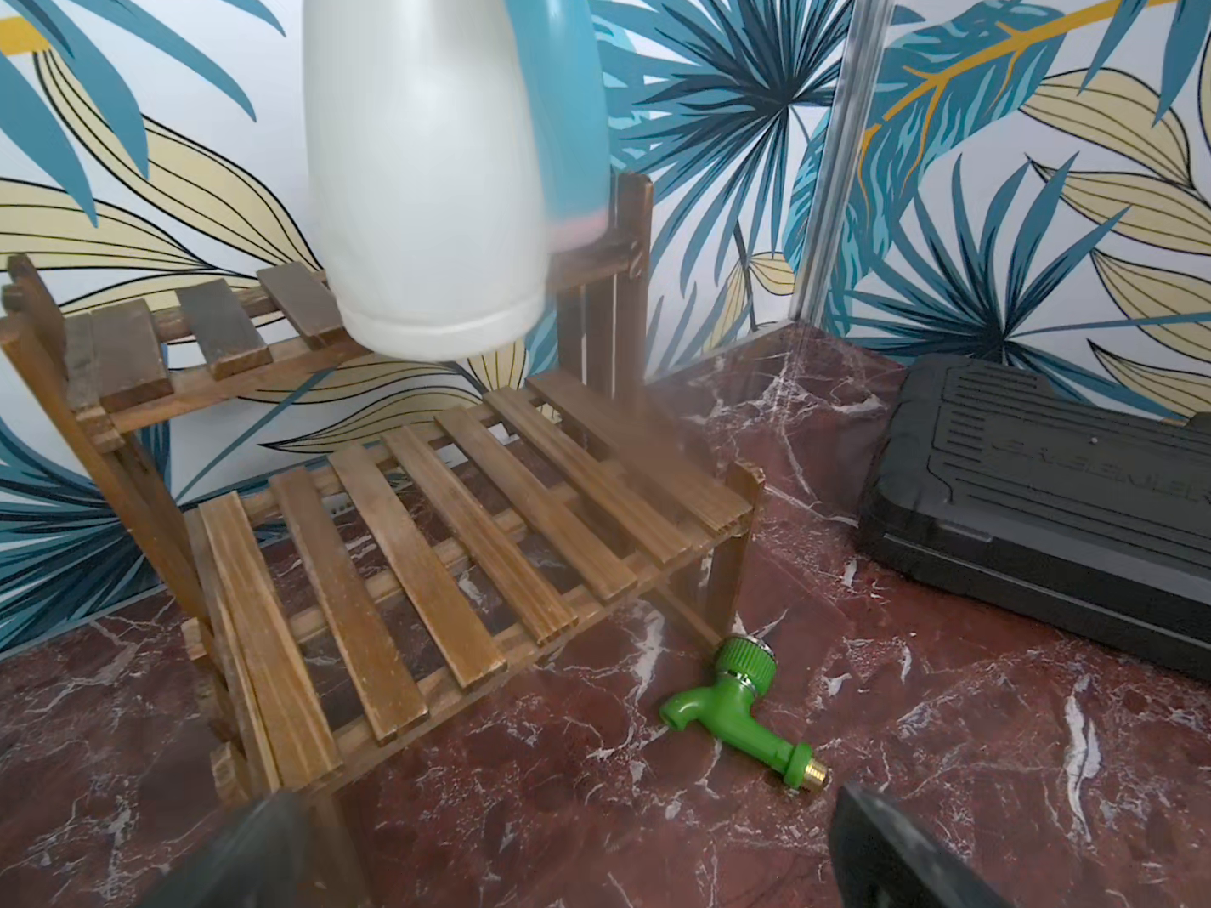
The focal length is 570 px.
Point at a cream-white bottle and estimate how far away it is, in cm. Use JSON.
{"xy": [425, 177], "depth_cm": 17.2}
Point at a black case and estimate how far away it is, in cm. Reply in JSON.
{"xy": [1190, 545], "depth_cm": 41.5}
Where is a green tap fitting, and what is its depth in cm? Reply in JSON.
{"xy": [720, 704], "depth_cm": 39.3}
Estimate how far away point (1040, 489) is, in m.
0.462
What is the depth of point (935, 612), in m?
0.474
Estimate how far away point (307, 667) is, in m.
0.276
